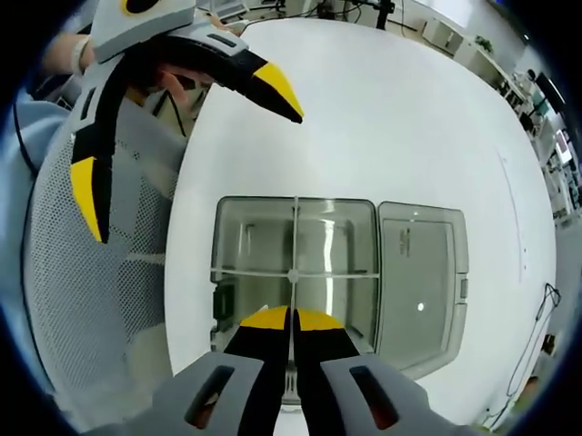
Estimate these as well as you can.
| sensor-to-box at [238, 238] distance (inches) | 6.8 |
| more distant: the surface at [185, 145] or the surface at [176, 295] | surface at [185, 145] |
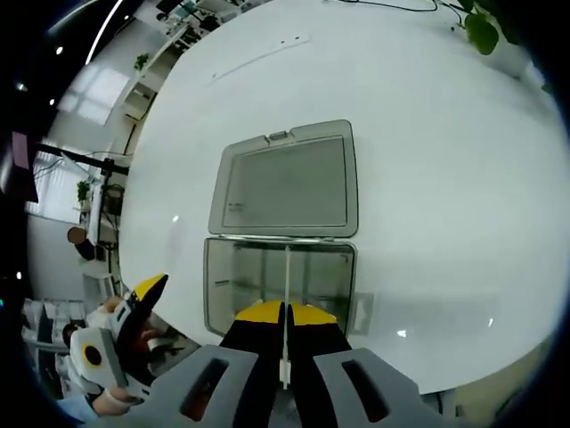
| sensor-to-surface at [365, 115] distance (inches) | 7.3 |
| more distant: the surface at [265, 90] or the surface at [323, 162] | surface at [265, 90] |
